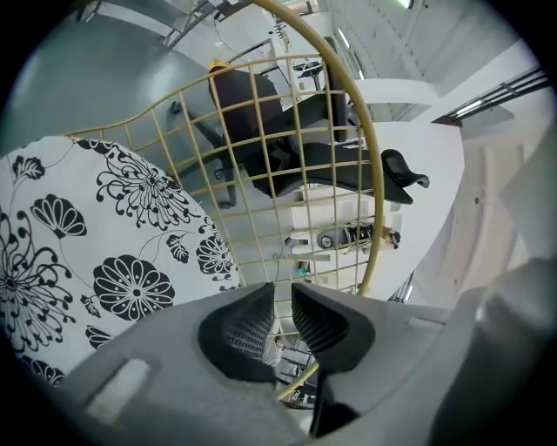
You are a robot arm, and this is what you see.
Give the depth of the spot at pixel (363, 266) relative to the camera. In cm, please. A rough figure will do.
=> 225 cm
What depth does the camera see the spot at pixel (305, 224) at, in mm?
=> 2020 mm
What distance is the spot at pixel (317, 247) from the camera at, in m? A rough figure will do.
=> 1.70 m
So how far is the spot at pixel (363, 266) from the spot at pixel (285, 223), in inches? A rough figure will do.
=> 73 in
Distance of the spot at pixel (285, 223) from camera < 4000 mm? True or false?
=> true
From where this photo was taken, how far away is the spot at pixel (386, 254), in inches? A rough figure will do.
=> 80 in
